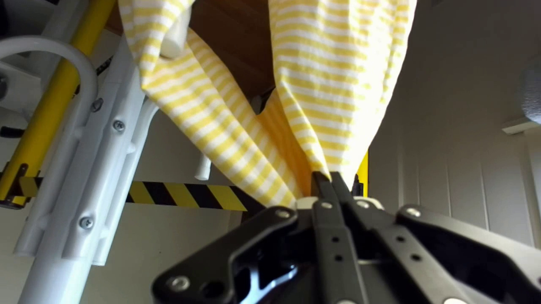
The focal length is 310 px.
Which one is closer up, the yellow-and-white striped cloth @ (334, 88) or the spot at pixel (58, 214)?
The yellow-and-white striped cloth @ (334, 88)
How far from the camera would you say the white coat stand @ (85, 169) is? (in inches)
10.8 inches
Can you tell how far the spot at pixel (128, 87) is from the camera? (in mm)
303 millimetres
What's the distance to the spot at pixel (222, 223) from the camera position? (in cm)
187.1 centimetres
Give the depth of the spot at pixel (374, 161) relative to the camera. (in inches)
42.1 inches
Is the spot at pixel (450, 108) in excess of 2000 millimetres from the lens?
No
